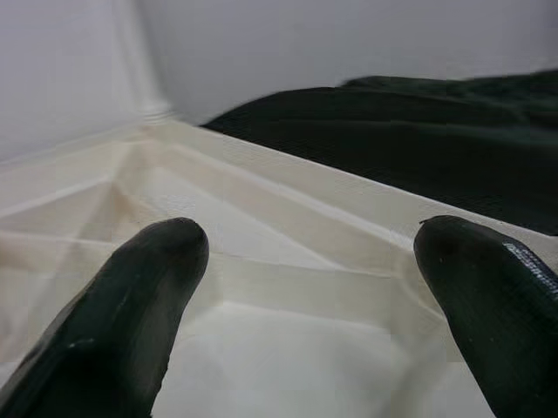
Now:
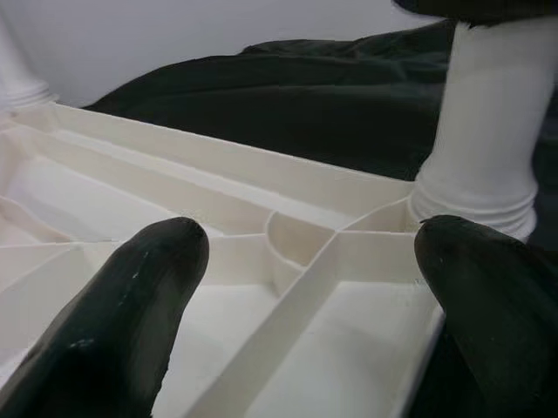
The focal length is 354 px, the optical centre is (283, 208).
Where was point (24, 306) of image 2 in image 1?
hidden
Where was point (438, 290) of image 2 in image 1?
on the gripper
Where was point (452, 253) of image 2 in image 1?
on the gripper
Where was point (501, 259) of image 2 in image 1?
on the gripper
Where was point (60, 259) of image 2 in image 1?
hidden
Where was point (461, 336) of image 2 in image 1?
on the gripper
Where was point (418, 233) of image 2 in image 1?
on the gripper
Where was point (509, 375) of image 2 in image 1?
on the gripper
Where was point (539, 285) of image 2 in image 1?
on the gripper
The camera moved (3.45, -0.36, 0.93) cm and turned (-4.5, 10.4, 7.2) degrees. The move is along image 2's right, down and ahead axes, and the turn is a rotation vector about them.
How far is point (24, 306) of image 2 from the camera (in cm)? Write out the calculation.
Same point in image 1: hidden, so can't triangulate
Depth ≈ 15.8 cm
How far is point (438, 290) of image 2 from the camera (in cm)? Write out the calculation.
Same point in image 1: it moves with the camera, so can't triangulate
Depth ≈ 9.0 cm
